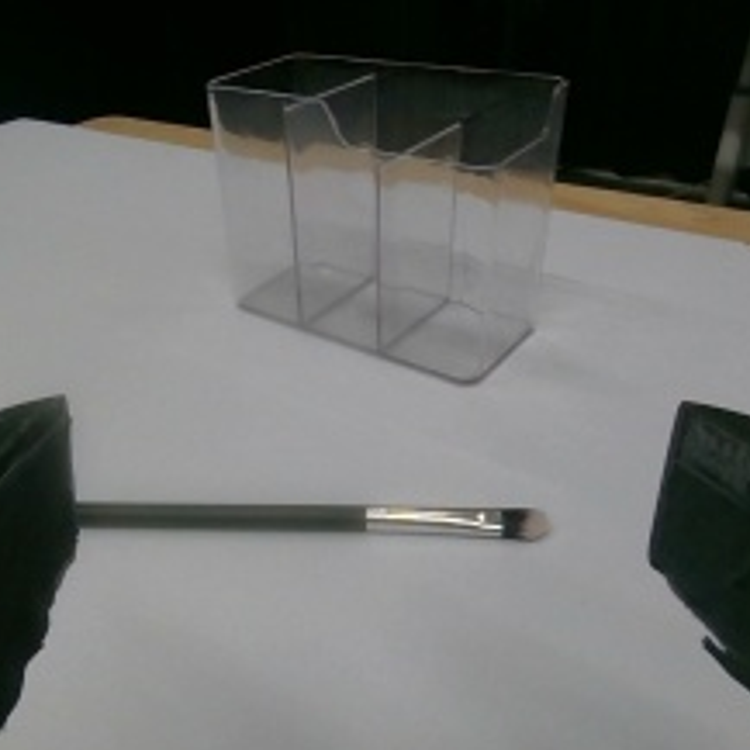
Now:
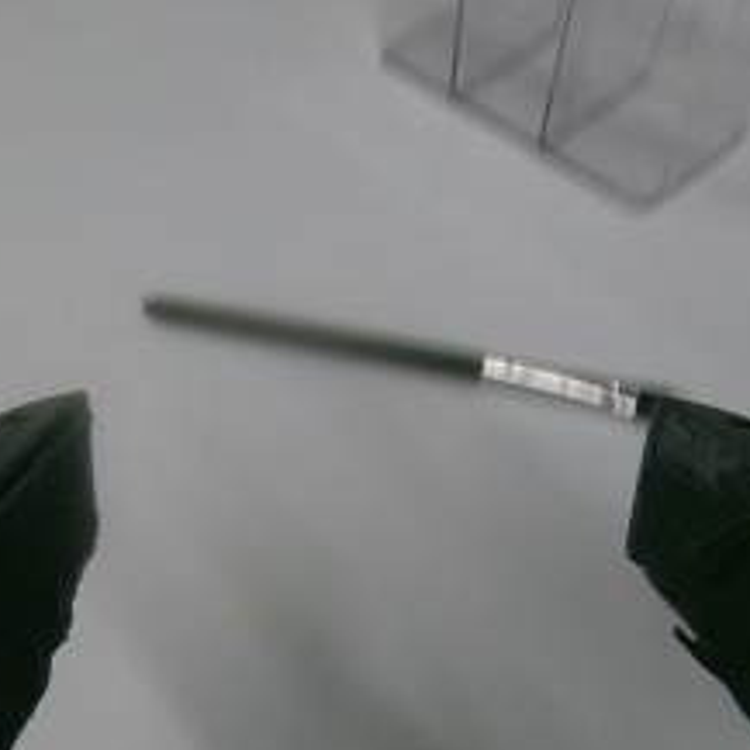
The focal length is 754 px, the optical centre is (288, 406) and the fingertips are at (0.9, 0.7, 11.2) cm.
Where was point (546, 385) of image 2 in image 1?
[425, 525]
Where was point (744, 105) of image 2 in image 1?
[526, 312]
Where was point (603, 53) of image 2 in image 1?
[412, 288]
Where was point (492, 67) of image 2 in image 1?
[327, 307]
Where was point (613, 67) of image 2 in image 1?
[422, 297]
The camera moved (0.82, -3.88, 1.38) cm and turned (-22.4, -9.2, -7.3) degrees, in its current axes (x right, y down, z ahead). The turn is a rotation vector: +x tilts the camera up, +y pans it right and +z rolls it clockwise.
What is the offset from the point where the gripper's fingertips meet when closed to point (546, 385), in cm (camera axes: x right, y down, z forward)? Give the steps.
Match in image 1: (425, 525)
Lens distortion: small
With the camera's turn undone = (425, 525) rotated by (22.4, 9.2, 7.3) degrees = (561, 251)
Shift in y = 251 − 385 = -134 px
Pixels from centre = 251 − 406 = -155 px
Depth = (focal length × move down − pixels from centre × move ahead) ÷ shift = (754 × (-3.88) − (-155) × 1.38) ÷ (-134) = (-2925.52 − (-213.9)) ÷ (-134) = -2711.62 ÷ (-134) = 20.2 cm
Right of the camera = (x − centre x) × depth ÷ focal length = (546 − 288) × 20.2 ÷ 754 = 6.9 cm
Down from the camera = (y − centre y) × depth ÷ focal length = (385 − 406) × 20.2 ÷ 754 = -0.6 cm
Offset = (right, down, depth) − fingertips = (6.9, -0.6, 20.2) − (0.9, 0.7, 11.2) = (6.0, -1.3, 9.0) cm
Between the fingers? no
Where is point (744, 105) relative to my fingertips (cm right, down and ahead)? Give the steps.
Match in image 1: (526, 312)
Lens distortion: small
With the camera's turn undone = (526, 312) rotated by (22.4, 9.2, 7.3) degrees = (747, 8)
Shift in y = 8 − 105 = -97 px
Pixels from centre = 8 − 406 = -398 px
Depth = (focal length × move down − pixels from centre × move ahead) ÷ shift = (754 × (-3.88) − (-398) × 1.38) ÷ (-97) = (-2925.52 − (-549.24)) ÷ (-97) = -2376.28 ÷ (-97) = 24.5 cm
Right of the camera ≈ 15.0 cm
Down from the camera ≈ -9.9 cm
Offset = (right, down, depth) − fingertips = (15.0, -9.9, 24.5) − (0.9, 0.7, 11.2) = (14.1, -10.6, 13.3) cm
Between the fingers? no
